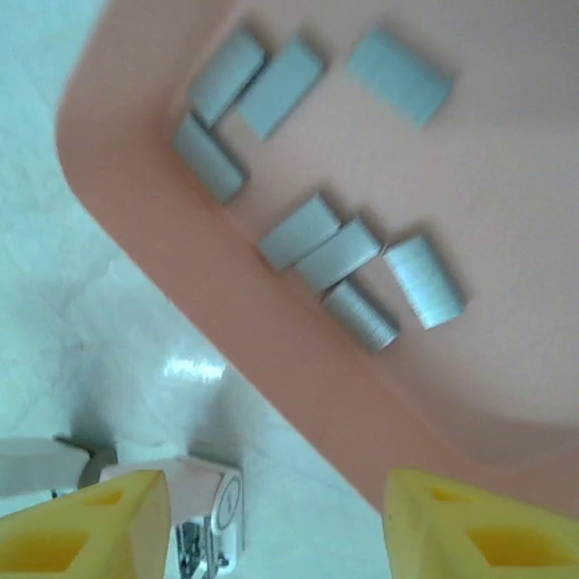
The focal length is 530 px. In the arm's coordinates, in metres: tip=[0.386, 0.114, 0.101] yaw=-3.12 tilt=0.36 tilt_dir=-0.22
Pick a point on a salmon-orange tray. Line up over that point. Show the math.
Salmon-orange tray: at (539, 380)
Going straight down, the gripper lands at: (365, 312)
Error right in the image ~ 0.054 m
Error up in the image ~ -0.016 m
Image right, in the arm's axes = (cos(yaw), sin(yaw)) = (cos(-3.12), sin(-3.12)) = (-1.000, -0.022)
Image up, in the arm's axes = (-sin(yaw), cos(yaw)) = (0.022, -1.000)
Move = error right * image right + error up * image up = 0.054 * (-1.000, -0.022) + (-0.016) * (0.022, -1.000) = (-0.054, 0.015) m
New position = tip + move = (0.386, 0.114) + (-0.054, 0.015) = (0.332, 0.129) m
Distance to move = sqrt((-0.054)**2 + 0.015**2) = 0.056 m
Lined up already (within 0.02 m)? 0.056 >= 0.02, so no
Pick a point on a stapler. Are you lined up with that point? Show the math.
Stapler: at (207, 511)
Going straight down, the gripper lands at: (365, 312)
Error right in the image ~ -0.052 m
Error up in the image ~ -0.080 m
Image right, in the arm's axes = (cos(yaw), sin(yaw)) = (cos(-3.12), sin(-3.12)) = (-1.000, -0.022)
Image up, in the arm's axes = (-sin(yaw), cos(yaw)) = (0.022, -1.000)
Move = error right * image right + error up * image up = -0.052 * (-1.000, -0.022) + (-0.080) * (0.022, -1.000) = (0.050, 0.081) m
New position = tip + move = (0.386, 0.114) + (0.050, 0.081) = (0.436, 0.195) m
Distance to move = sqrt(0.050**2 + 0.081**2) = 0.095 m
Lined up (within 0.02 m)? 0.095 >= 0.02, so no
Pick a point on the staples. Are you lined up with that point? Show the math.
Staples: at (341, 257)
Going straight down, the gripper lands at: (365, 312)
Error right in the image ~ -0.009 m
Error up in the image ~ 0.017 m
Image right, in the arm's axes = (cos(yaw), sin(yaw)) = (cos(-3.12), sin(-3.12)) = (-1.000, -0.022)
Image up, in the arm's axes = (-sin(yaw), cos(yaw)) = (0.022, -1.000)
Move = error right * image right + error up * image up = -0.009 * (-1.000, -0.022) + 0.017 * (0.022, -1.000) = (0.009, -0.017) m
New position = tip + move = (0.386, 0.114) + (0.009, -0.017) = (0.395, 0.097) m
Distance to move = sqrt(0.009**2 + (-0.017)**2) = 0.019 m
Lined up (within 0.02 m)? 0.019 < 0.02, so yes
